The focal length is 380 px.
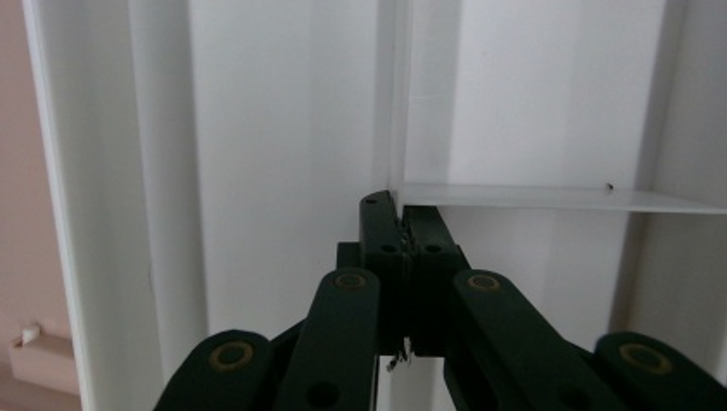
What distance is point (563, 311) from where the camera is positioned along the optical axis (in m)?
0.164

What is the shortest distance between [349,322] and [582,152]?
0.131 metres

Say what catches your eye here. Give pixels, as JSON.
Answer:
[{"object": "thin white divider", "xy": [549, 199]}]

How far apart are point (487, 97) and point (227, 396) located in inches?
5.27

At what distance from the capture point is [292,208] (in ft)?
0.540

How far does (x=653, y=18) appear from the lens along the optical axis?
130 millimetres

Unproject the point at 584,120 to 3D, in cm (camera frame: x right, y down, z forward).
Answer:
(8.6, -3.3, 14.4)

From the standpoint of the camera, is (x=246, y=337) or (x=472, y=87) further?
(x=472, y=87)

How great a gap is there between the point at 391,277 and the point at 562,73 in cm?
11.0

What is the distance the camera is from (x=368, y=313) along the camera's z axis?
2.54 inches

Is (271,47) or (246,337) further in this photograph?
(271,47)

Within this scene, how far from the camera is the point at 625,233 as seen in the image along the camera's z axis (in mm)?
152

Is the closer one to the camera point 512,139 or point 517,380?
point 517,380

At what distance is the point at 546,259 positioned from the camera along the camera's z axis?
159 millimetres

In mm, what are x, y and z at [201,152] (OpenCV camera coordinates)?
(-71, -23, 163)

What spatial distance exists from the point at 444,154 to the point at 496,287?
90mm

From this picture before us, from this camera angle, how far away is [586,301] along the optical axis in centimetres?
16.2

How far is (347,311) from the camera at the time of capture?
0.214 feet
